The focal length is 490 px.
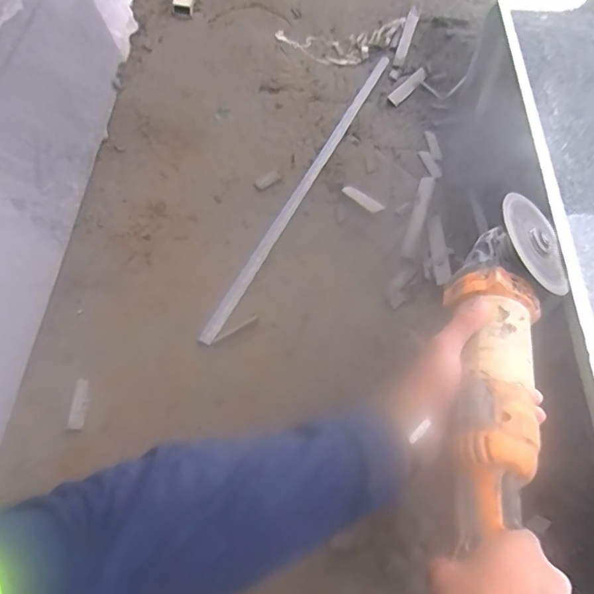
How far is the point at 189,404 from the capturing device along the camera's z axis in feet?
1.97

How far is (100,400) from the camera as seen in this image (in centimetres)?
59.5

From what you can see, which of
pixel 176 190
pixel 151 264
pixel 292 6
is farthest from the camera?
pixel 292 6

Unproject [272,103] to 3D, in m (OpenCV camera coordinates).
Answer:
(-0.047, -0.375, 0.944)

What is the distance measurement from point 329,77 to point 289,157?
0.833ft

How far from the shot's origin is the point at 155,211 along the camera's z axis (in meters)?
0.78

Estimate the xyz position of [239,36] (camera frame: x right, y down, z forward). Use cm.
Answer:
(-12.6, -57.0, 107.0)

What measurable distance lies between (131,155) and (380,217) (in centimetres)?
45.0

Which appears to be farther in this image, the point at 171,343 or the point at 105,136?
the point at 105,136

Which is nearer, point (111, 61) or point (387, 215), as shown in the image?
point (387, 215)

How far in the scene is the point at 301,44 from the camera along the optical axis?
105.5 cm

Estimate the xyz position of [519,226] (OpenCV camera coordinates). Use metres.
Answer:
(0.205, -0.065, 0.450)

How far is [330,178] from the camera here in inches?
33.34

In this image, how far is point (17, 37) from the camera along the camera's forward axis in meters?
0.85

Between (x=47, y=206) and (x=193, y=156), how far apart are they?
264 millimetres

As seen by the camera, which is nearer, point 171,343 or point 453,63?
point 171,343

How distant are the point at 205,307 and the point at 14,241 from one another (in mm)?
270

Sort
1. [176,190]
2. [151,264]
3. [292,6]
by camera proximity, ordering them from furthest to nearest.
[292,6] → [176,190] → [151,264]

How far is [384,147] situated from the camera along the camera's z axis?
0.86 metres

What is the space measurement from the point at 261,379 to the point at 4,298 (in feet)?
1.13

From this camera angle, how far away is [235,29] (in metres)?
1.09

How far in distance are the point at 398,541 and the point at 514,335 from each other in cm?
25.3

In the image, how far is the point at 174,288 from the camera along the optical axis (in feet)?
2.34
